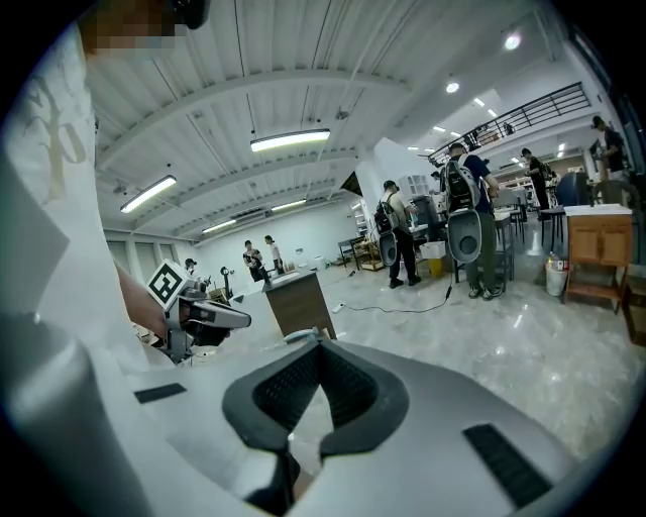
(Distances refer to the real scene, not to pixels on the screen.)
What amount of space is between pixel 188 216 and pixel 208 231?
79.2 centimetres

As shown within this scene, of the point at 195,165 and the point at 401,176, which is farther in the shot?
the point at 401,176

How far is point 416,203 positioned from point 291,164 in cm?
254.6

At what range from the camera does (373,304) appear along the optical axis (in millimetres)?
1902

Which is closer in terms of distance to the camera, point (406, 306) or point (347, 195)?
point (406, 306)

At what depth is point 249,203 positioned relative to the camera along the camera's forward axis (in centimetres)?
386.5

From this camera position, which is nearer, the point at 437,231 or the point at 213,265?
the point at 437,231

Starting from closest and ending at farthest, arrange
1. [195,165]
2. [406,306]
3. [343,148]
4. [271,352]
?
[271,352] < [406,306] < [195,165] < [343,148]

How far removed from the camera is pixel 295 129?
187.9cm

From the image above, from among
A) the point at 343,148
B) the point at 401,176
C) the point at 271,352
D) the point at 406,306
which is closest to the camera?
the point at 271,352

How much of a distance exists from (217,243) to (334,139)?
4102 mm

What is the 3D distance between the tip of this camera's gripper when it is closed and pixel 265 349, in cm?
172.7

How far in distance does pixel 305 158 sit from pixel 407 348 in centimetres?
340.9

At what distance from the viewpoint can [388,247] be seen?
81.10 inches

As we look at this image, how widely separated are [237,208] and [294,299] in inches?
150.49

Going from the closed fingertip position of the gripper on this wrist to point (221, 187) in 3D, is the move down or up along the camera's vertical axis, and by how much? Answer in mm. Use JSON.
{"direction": "up", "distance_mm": 1556}

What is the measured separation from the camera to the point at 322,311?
1347 mm

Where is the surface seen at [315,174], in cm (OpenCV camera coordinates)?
(-21.6, -233.0, 357.5)

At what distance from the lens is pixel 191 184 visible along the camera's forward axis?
2.163m

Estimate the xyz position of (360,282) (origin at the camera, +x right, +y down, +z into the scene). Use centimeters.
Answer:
(71.4, 33.0, 289.7)

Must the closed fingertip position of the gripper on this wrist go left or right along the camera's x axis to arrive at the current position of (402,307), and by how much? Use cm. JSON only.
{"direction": "right", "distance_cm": 89.8}

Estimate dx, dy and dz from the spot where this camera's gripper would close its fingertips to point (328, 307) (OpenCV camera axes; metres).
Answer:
(0.077, 0.578, 2.128)

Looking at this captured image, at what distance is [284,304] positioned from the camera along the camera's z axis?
4.094ft

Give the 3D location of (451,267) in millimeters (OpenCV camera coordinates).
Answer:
(1887, 27, 1878)

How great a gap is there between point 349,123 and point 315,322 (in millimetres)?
2994

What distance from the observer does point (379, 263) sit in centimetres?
337.5

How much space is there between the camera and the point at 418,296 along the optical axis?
168.3 cm
